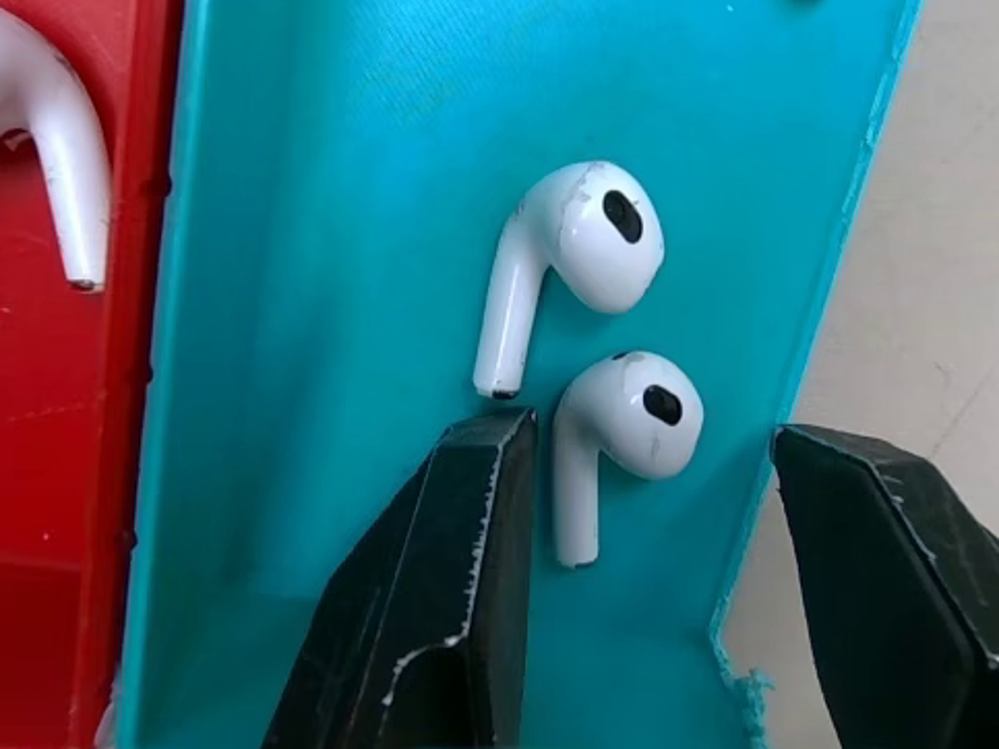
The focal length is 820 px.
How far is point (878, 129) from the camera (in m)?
0.10
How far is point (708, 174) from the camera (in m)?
0.10
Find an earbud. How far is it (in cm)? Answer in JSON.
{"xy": [623, 427], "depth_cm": 9.5}
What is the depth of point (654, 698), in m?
0.10
